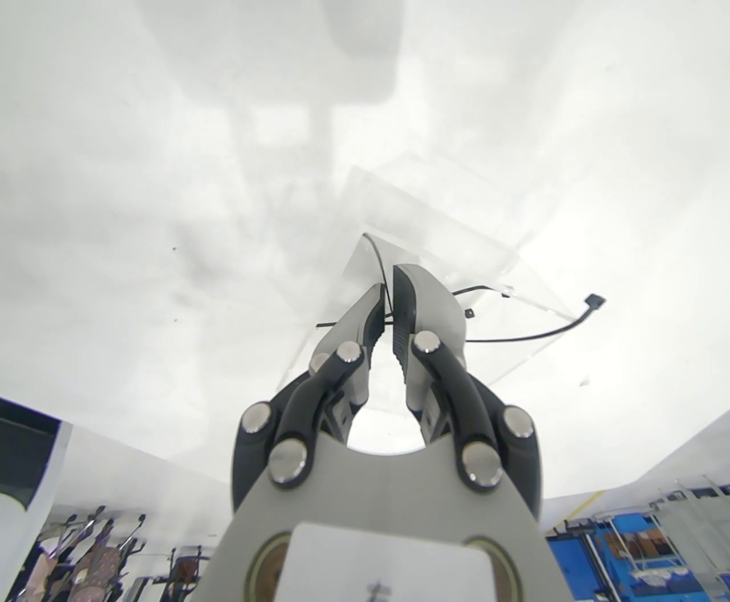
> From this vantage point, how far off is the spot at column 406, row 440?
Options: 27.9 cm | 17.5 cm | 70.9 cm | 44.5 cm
27.9 cm
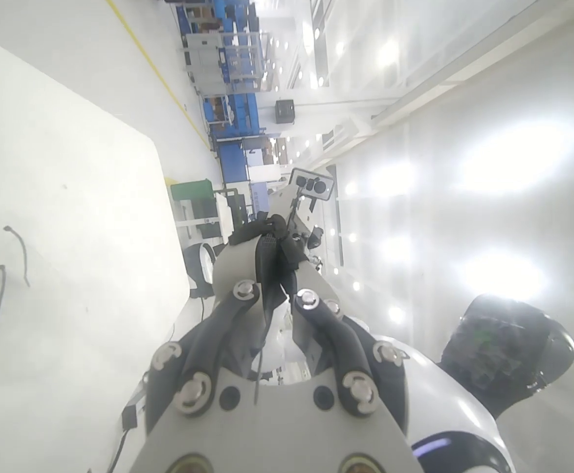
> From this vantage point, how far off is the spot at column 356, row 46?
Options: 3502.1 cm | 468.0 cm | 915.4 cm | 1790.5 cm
468.0 cm
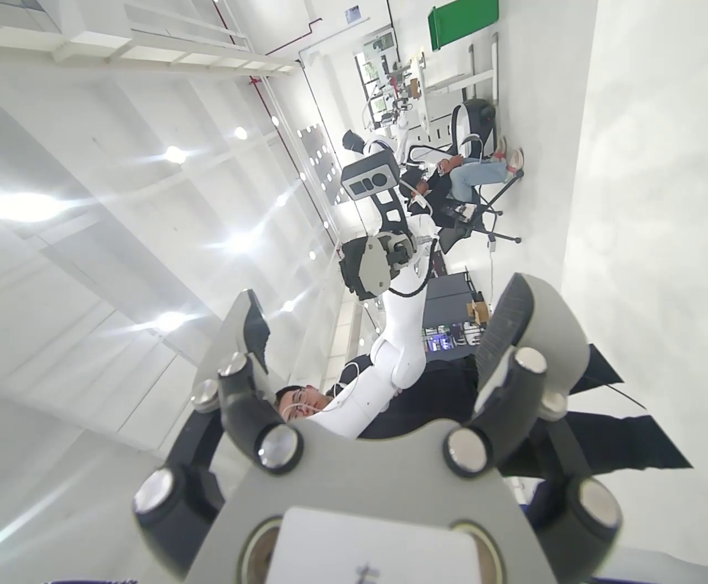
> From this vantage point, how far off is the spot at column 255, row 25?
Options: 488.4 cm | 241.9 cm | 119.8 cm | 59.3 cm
488.4 cm
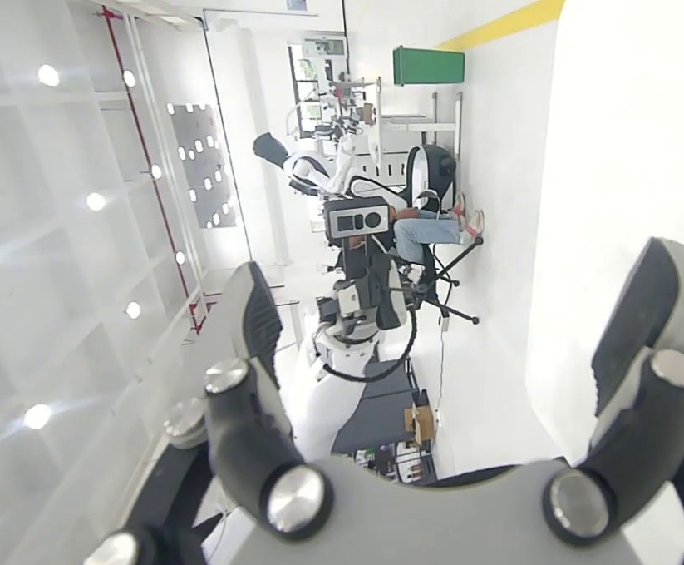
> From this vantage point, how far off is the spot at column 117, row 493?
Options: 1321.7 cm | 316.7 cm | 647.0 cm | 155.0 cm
647.0 cm
